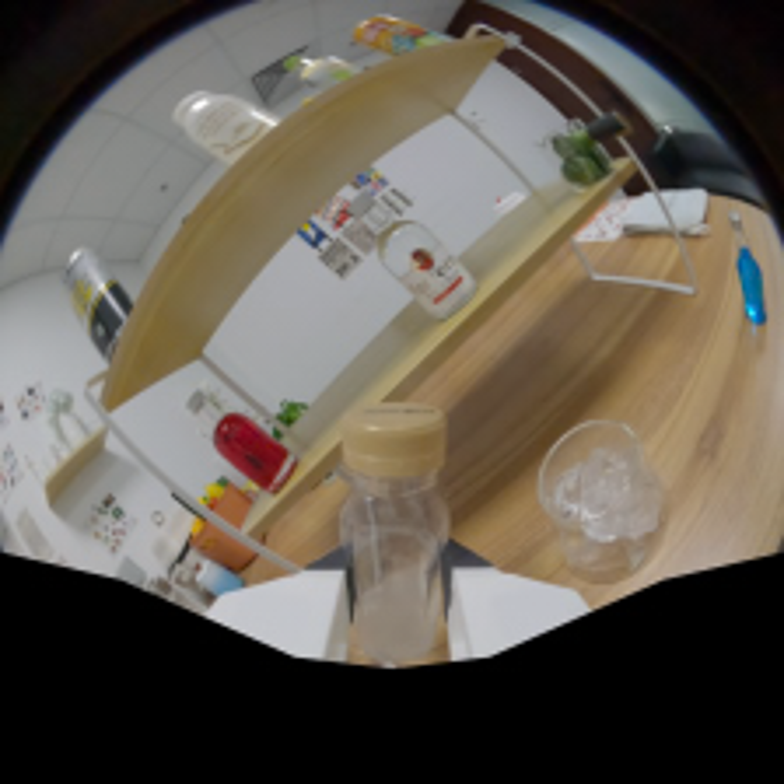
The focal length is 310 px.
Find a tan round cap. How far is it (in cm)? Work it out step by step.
Position in the image: (379, 439)
Opposite edges: (344, 439), (446, 439)
Apparent size = 446 - 344 = 102 px
Physical size ≈ 3.0 cm
Distance = focal length · physical size / apparent size = 310 · 3.0 / 102 = 9.1 cm
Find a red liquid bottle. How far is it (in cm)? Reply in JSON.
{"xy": [239, 439], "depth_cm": 20.2}
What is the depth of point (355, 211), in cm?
16.8
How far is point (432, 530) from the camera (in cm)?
9.6
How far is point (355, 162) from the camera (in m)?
0.250
